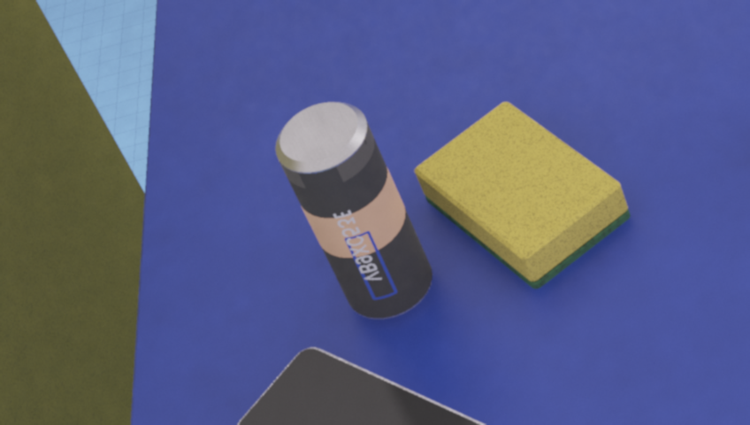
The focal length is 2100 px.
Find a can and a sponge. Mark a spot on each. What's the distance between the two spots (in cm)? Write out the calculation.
Can: at (355, 209), depth ≈ 115.7 cm
Sponge: at (523, 194), depth ≈ 121.8 cm
Difference in the image plane ≈ 9.7 cm
Depth difference = 121.8 - 115.7 = 6.1 cm
Total distance = sqrt(difference in the image plane^2 + depth difference^2) = sqrt(9.7^2 + 6.1^2) = 11.5 cm
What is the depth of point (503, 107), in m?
1.273
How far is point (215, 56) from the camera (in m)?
1.442
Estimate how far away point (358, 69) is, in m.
1.386
